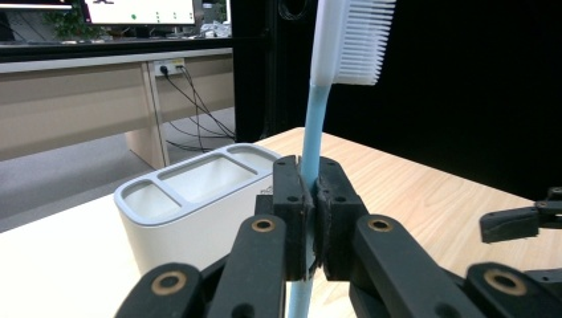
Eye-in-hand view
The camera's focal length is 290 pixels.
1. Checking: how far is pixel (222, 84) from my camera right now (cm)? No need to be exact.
181
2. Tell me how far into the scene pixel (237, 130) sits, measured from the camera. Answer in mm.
1613
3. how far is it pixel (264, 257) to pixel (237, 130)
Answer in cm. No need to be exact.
158
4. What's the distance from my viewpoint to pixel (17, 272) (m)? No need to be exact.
0.30
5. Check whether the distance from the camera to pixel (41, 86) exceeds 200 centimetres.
no
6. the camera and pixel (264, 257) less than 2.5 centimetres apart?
no
